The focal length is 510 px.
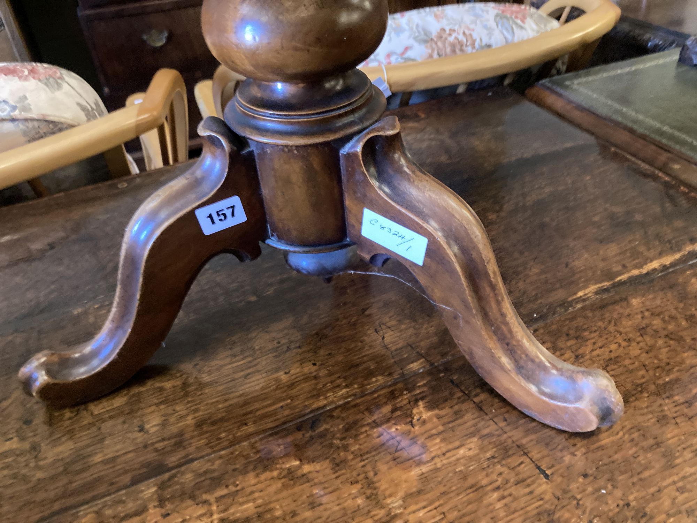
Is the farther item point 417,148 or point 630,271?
point 417,148

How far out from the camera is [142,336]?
46 cm

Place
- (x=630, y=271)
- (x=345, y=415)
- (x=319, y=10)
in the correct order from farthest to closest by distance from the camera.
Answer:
(x=630, y=271)
(x=345, y=415)
(x=319, y=10)

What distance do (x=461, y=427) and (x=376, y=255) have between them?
164 mm

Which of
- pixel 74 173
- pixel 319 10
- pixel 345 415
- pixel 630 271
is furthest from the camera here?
pixel 74 173

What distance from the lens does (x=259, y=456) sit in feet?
1.36

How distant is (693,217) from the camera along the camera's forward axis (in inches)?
24.5

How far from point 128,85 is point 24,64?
0.75 m

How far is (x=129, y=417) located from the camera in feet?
1.48

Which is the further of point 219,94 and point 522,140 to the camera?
point 219,94

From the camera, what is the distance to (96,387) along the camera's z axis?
46 cm

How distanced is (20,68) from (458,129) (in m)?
0.78

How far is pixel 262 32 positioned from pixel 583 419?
37 cm

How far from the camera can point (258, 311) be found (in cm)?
55

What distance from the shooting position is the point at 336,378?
1.55 feet

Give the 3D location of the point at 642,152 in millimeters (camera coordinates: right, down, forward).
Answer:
(421, -156, 732)

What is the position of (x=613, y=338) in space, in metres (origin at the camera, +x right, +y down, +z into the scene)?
(0.25, 0.07, 0.49)

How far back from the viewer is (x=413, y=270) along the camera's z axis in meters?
0.45

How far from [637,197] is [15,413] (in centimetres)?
74

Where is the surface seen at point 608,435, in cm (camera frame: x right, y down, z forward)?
(21, 14, 42)

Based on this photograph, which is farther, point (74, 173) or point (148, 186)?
point (74, 173)

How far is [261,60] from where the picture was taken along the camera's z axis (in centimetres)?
35

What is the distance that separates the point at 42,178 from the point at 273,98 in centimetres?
68
